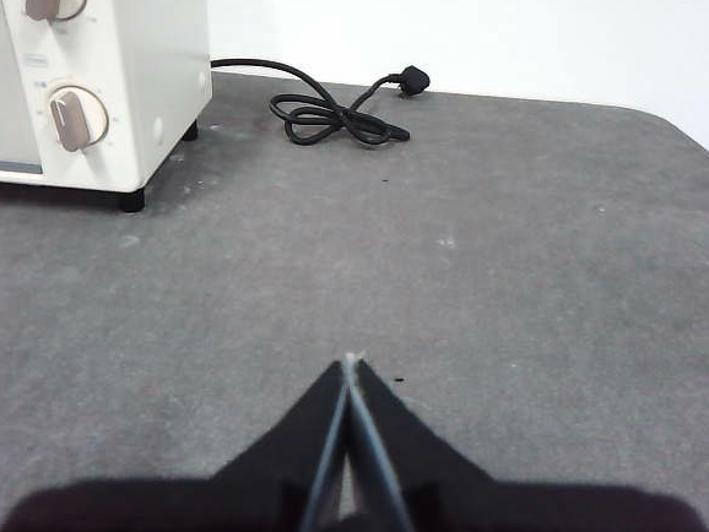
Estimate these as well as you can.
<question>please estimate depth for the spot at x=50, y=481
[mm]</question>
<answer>about 226 millimeters</answer>
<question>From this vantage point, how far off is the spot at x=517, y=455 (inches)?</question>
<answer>about 10 inches</answer>
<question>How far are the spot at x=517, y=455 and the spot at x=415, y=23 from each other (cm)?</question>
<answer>about 58 centimeters</answer>
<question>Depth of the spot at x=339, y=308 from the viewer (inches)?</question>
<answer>about 13 inches</answer>
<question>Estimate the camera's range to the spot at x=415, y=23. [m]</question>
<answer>about 0.68 meters</answer>
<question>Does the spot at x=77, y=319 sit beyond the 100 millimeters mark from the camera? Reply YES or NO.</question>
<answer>YES</answer>
